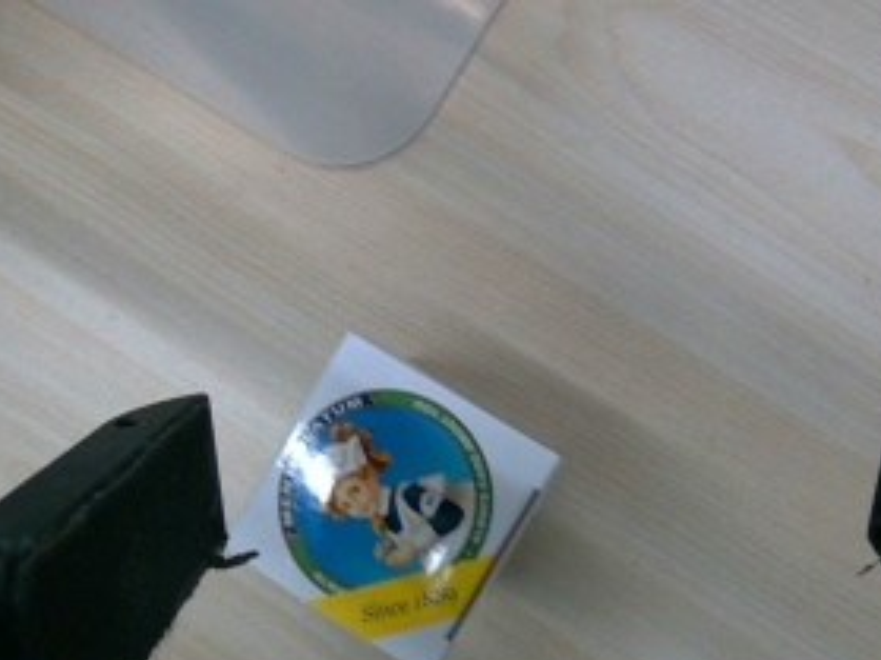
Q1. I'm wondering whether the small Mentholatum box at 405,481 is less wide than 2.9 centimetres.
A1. no

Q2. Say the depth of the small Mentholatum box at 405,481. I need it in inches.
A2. 4.7 inches

